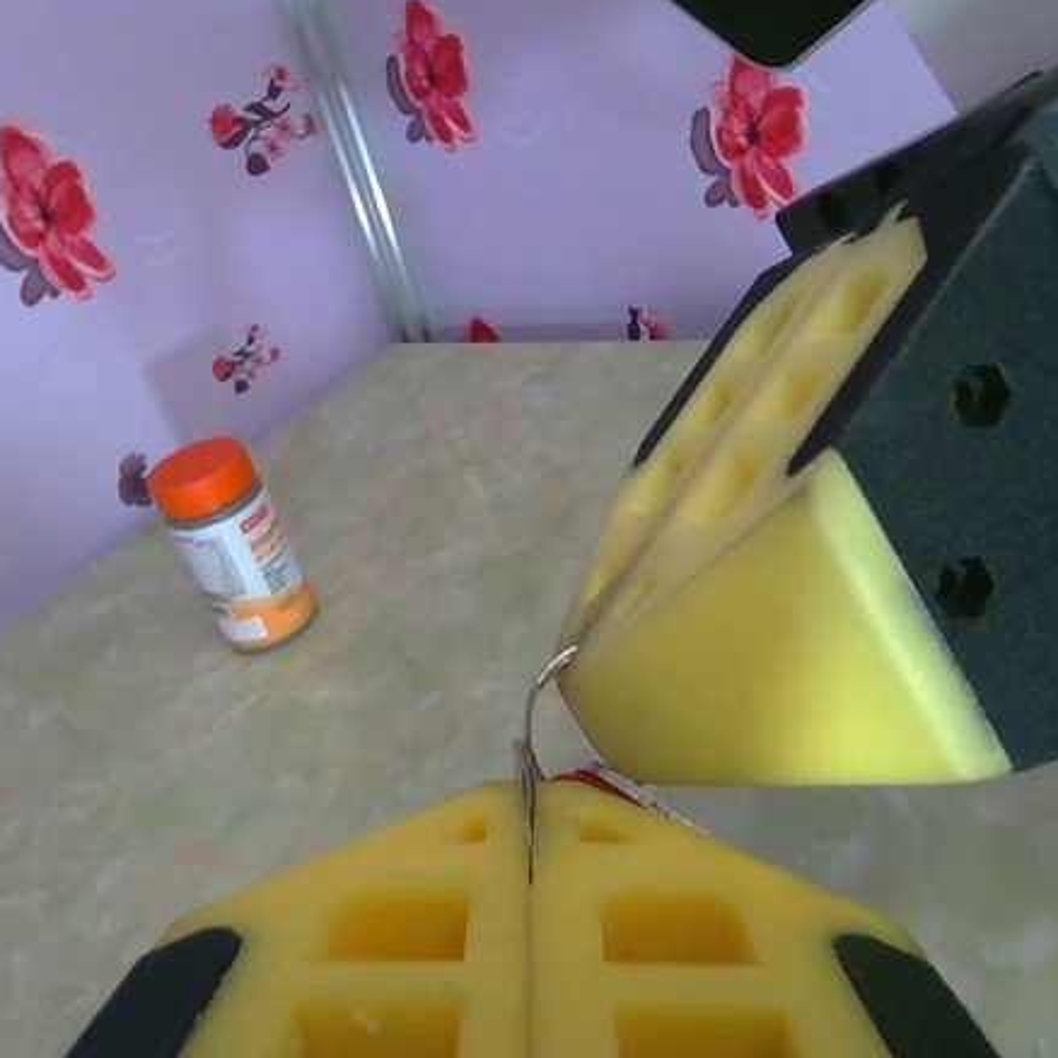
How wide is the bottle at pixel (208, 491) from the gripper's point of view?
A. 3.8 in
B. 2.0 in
B
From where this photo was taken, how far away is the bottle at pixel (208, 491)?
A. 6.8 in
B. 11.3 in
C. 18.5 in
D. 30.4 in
C
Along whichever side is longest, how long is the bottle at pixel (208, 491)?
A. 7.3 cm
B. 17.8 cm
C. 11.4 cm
C
